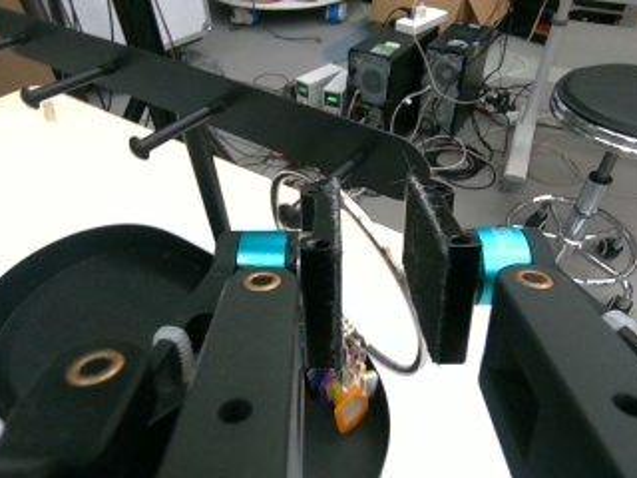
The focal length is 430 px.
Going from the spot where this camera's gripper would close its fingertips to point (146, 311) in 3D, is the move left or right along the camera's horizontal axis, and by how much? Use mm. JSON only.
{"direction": "left", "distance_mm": 142}

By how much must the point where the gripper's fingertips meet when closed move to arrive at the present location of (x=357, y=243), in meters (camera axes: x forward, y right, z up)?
(0.272, 0.021, 0.002)

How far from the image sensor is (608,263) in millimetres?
1167

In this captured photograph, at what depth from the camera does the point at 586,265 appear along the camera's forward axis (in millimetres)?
1157

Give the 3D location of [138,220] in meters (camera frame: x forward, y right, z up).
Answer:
(0.407, -0.166, 0.017)

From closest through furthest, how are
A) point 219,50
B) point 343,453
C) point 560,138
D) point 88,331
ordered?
point 343,453
point 88,331
point 560,138
point 219,50

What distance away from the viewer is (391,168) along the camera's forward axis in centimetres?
14.9

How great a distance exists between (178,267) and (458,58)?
135.3cm

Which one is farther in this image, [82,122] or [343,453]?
[82,122]

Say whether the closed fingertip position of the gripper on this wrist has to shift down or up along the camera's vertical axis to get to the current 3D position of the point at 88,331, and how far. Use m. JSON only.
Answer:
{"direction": "down", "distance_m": 0.060}

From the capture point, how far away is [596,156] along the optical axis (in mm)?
1539

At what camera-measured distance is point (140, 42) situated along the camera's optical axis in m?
1.280

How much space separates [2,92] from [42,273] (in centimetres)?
175.2

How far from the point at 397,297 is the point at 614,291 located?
1042 mm

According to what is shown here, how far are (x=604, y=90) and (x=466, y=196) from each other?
0.615 metres

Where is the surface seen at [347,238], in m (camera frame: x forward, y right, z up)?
(0.390, 0.026, 0.001)

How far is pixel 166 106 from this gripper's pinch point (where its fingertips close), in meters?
0.137

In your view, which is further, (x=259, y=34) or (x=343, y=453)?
(x=259, y=34)

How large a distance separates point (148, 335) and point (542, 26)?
260.5 centimetres

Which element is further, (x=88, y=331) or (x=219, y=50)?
(x=219, y=50)

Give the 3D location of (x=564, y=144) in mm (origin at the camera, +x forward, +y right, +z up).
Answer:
(1603, 939, 361)

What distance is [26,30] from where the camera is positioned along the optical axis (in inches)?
8.91

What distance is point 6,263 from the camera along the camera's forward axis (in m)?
0.372

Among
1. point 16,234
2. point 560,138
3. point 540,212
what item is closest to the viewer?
point 16,234

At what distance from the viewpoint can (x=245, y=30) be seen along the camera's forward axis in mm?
2489

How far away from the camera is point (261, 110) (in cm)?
16.9

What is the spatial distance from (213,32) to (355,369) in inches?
104.23
